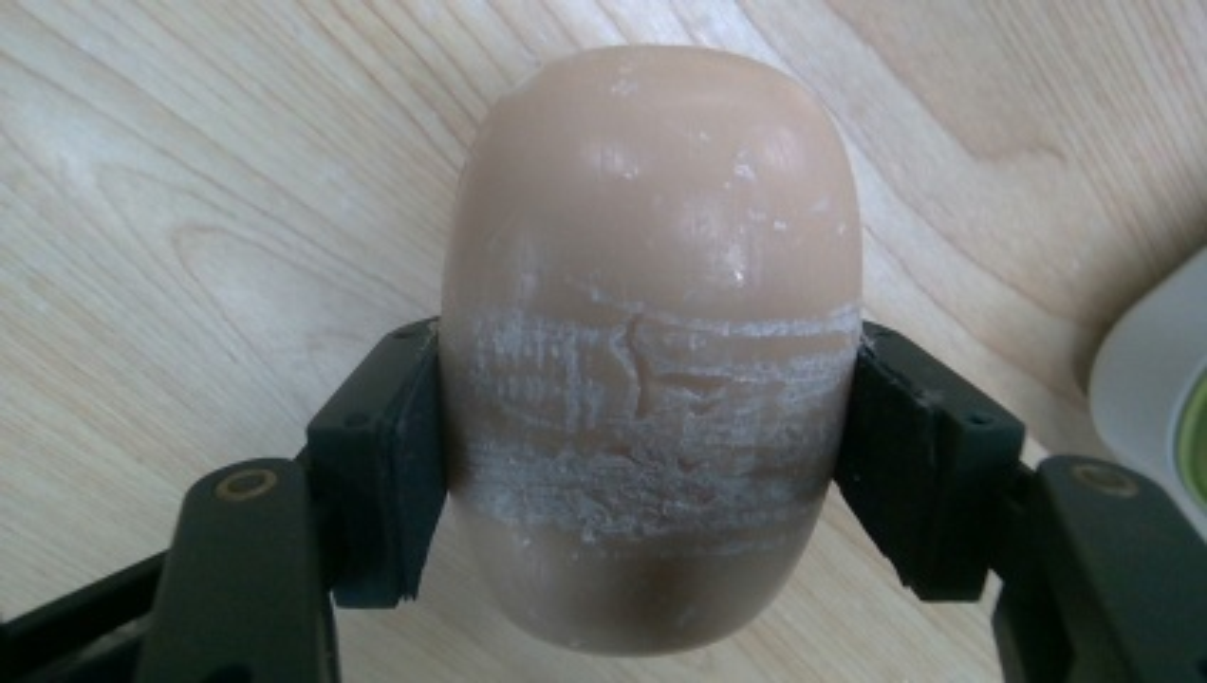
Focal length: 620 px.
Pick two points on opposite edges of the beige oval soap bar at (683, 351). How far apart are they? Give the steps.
Physical size ≈ 5.2 cm
Edge pixels: (442, 351), (855, 351)
Size in the image = 855 - 442 = 413 px
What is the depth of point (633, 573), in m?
0.077
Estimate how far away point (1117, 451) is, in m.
0.128
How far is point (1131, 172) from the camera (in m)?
0.122
